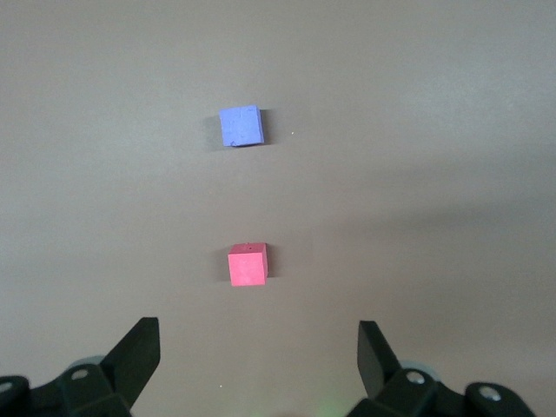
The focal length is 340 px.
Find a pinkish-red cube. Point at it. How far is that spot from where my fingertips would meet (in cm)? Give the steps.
Where the fingertips would meet: at (259, 339), depth ~ 16.4 cm
Pinkish-red cube: at (248, 265), depth ~ 58.4 cm
Forward = object depth - fingertip depth = 58.4 - 16.4 = 42.0 cm
Right of the fingertips ~ -4.6 cm
Down from the fingertips ~ 3.0 cm
Distance = sqrt(forward**2 + right**2 + down**2) = sqrt(42.0**2 + (-4.6)**2 + 3.0**2) = 42.4 cm
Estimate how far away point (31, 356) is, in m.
0.70
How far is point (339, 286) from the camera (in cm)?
64.4
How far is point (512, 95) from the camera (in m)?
0.57
